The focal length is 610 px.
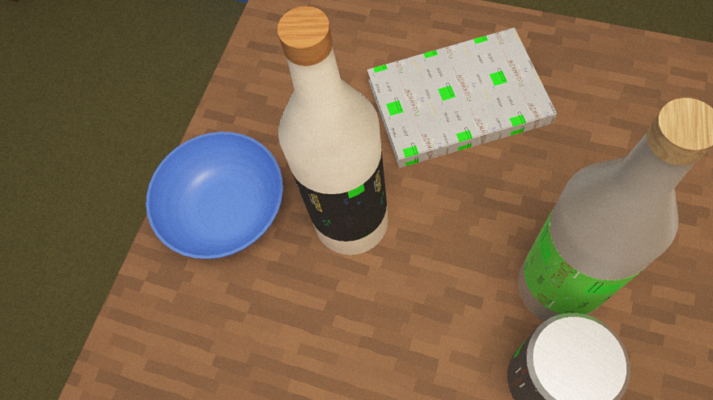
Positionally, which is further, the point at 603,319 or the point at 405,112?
the point at 405,112

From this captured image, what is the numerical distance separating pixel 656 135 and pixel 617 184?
0.06m

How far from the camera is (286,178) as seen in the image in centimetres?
65.0

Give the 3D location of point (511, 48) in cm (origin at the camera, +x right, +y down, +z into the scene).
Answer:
(17.0, -16.7, 66.8)

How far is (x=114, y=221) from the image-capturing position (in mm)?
1689

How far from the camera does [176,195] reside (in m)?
0.64

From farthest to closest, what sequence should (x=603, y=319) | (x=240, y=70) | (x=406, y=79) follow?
1. (x=240, y=70)
2. (x=406, y=79)
3. (x=603, y=319)

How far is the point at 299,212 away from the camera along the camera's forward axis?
0.63m

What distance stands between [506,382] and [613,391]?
0.13 meters

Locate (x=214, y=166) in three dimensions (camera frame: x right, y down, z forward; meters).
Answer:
(-0.152, -0.036, 0.652)

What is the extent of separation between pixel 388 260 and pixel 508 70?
9.65 inches

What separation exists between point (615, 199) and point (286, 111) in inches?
8.83

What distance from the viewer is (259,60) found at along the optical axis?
28.15 inches

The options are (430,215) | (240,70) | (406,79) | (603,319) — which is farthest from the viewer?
(240,70)

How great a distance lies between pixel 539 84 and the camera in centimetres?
64.6

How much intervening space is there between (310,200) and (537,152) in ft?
0.89

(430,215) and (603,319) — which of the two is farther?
(430,215)

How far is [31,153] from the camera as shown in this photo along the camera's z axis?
5.911 ft

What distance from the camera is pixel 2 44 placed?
1981 mm

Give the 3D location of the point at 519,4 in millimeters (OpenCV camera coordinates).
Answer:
(502, -601, 1870)

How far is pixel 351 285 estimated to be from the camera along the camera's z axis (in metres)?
0.60

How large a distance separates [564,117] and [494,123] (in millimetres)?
82

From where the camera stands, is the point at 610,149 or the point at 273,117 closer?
the point at 610,149
